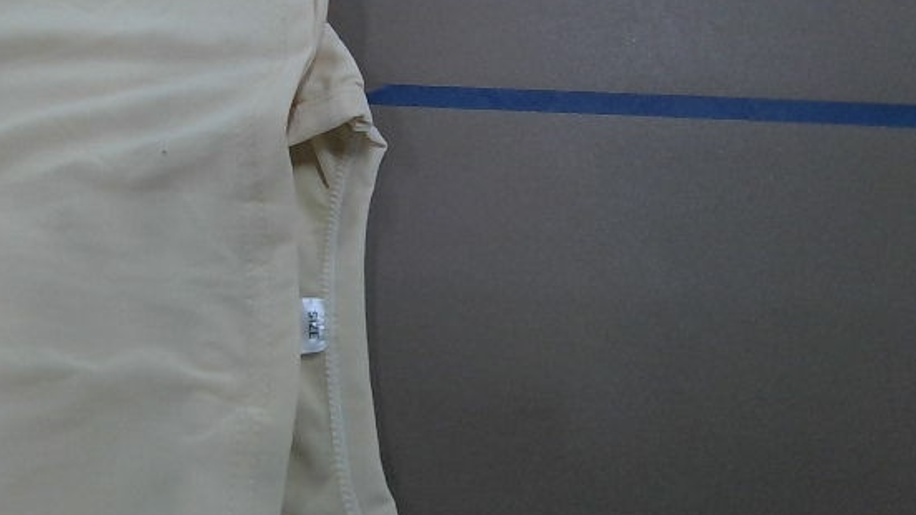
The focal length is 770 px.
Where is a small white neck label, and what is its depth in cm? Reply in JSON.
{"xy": [315, 318], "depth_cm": 28.6}
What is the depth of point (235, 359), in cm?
27.6
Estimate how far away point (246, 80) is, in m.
0.311
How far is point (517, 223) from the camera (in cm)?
29.7
